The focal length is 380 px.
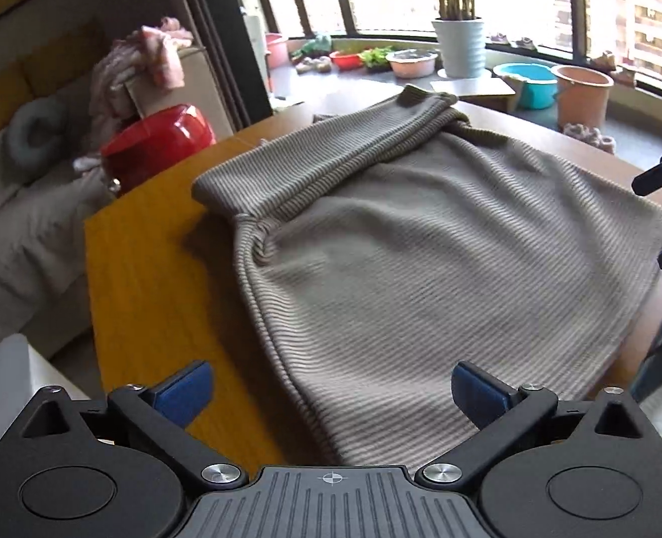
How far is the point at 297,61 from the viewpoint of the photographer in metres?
3.175

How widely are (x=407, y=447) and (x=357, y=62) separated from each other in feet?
9.439

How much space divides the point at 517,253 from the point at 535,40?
2.180m

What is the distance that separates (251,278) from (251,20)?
6.203 ft

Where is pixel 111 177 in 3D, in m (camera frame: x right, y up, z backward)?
(-0.439, 0.184, -0.645)

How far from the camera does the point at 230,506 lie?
50mm

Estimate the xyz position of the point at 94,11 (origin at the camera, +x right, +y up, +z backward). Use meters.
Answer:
(-1.049, 1.149, -1.125)

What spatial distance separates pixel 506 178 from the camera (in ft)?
0.994

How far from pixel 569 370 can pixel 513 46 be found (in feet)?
7.388

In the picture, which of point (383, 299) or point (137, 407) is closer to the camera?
point (137, 407)

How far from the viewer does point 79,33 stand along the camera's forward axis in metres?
1.124

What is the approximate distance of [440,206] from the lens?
30.2cm

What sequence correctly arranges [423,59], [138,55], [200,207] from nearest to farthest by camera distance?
[200,207] < [138,55] < [423,59]

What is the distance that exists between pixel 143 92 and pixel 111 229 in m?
0.604

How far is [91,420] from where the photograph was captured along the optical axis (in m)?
0.076

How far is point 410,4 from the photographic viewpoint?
219.7 cm

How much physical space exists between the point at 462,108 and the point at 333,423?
17.55 inches

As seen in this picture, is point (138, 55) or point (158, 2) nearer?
point (138, 55)

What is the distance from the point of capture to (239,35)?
1.325 meters

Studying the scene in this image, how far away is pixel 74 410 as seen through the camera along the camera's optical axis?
0.070 meters

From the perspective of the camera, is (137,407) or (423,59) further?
(423,59)

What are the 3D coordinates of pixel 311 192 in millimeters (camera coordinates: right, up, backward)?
(-17, 67, -325)

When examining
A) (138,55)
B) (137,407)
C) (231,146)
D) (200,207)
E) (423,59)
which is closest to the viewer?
(137,407)
